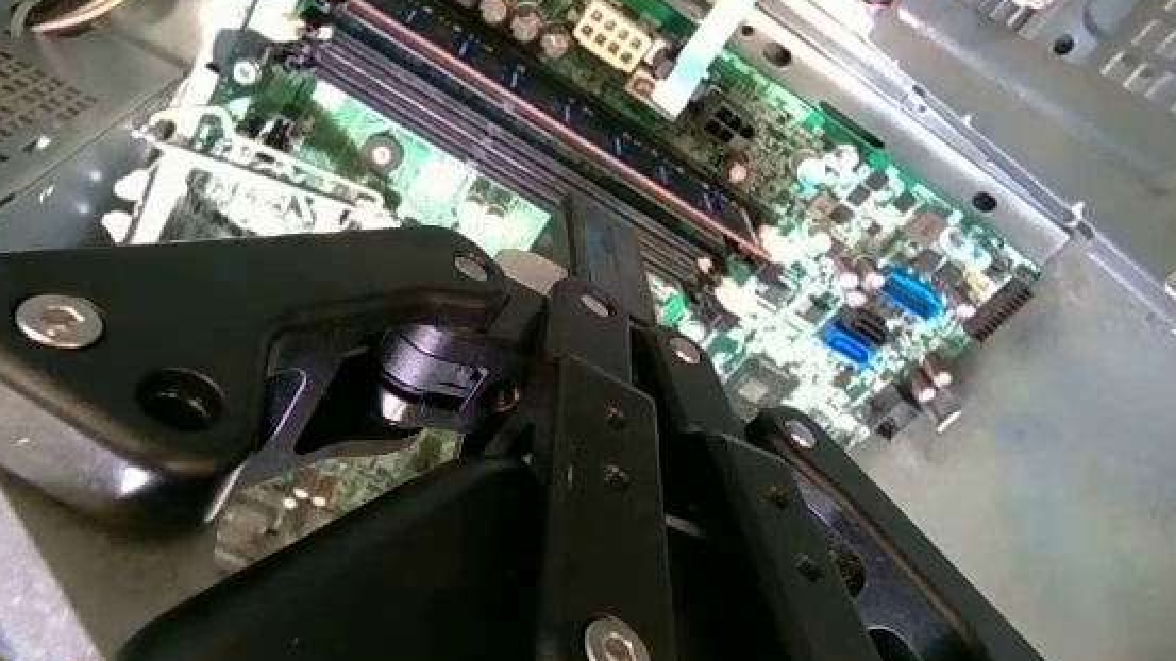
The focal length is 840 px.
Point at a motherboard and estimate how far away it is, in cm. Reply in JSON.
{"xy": [460, 66], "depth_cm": 20.4}
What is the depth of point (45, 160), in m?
0.182
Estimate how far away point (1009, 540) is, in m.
0.236
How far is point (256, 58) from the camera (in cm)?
21.7
